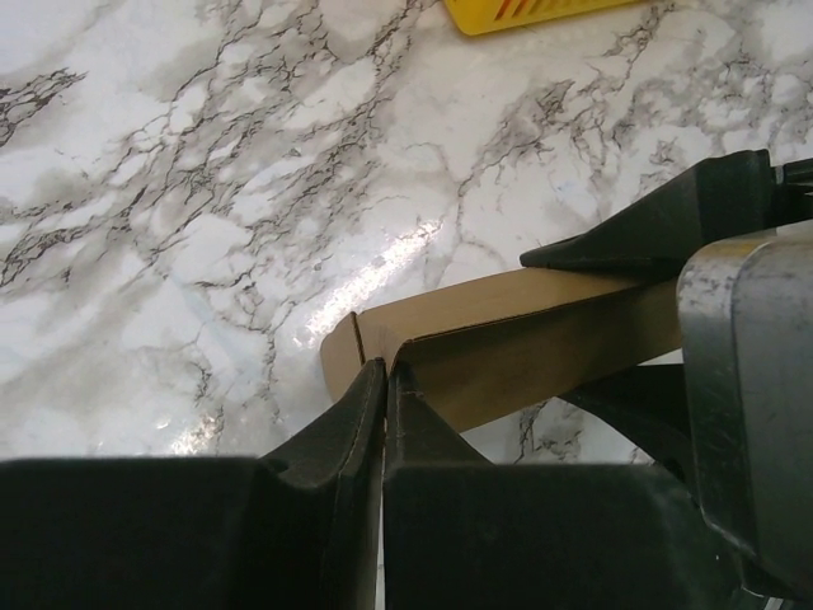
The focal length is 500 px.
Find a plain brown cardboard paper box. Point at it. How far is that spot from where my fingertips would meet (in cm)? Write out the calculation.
Where the fingertips would meet: at (388, 373), depth ≈ 14.9 cm
Plain brown cardboard paper box: at (496, 343), depth ≈ 17.6 cm
Ahead = object depth − fingertip depth = 17.6 − 14.9 = 2.7 cm
Right of the fingertips ≈ 3.7 cm
Down from the fingertips ≈ -0.7 cm
Straight-line distance = √(ahead² + right² + down²) = √(2.7² + 3.7² + (-0.7)²) = 4.6 cm
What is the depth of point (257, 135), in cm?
28.2
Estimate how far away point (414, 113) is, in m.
0.31
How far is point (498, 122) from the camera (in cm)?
32.7
